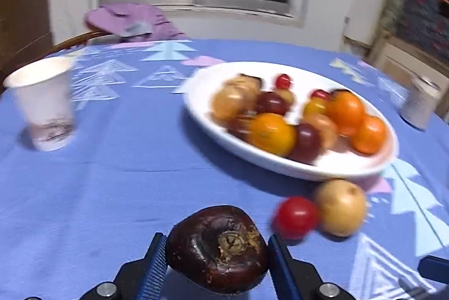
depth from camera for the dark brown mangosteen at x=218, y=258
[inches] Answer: 4.2 in
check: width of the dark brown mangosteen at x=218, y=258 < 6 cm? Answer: yes
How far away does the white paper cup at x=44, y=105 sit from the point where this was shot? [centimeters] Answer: 20.1 cm
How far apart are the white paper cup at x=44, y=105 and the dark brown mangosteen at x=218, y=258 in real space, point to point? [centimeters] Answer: 21.4 cm
